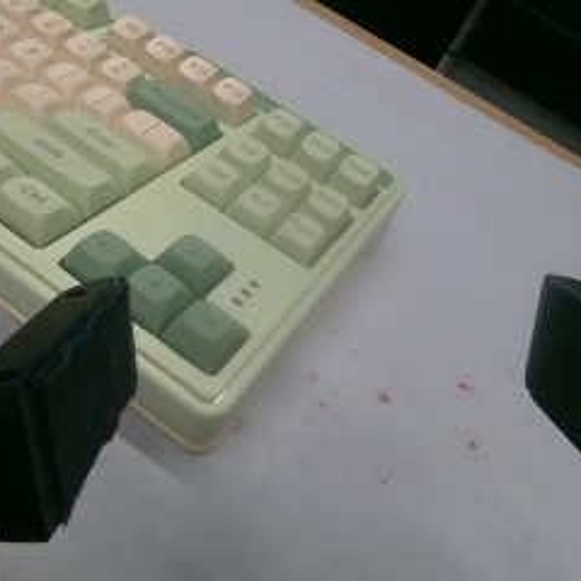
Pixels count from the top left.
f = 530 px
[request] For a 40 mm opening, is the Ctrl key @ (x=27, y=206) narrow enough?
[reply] yes
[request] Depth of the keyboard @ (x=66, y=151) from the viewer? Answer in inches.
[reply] The depth is 6.9 in.
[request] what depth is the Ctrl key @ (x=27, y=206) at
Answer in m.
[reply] 0.157 m or so.
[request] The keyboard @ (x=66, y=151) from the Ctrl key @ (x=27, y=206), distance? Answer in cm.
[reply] I get 2.9 cm.
